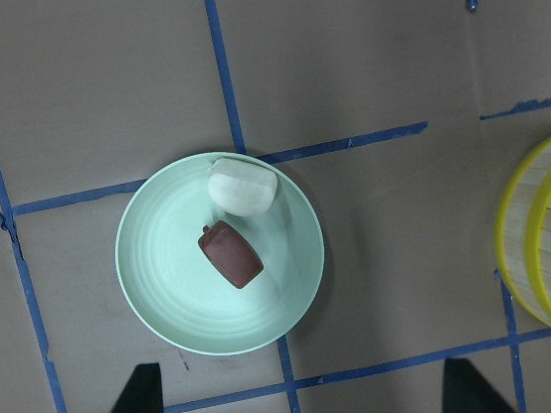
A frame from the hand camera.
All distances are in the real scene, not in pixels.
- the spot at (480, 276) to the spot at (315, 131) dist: 0.229 m
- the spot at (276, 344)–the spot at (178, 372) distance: 0.108 m
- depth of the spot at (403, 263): 0.478 m
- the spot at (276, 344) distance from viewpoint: 0.482 m
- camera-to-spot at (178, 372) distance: 0.481 m
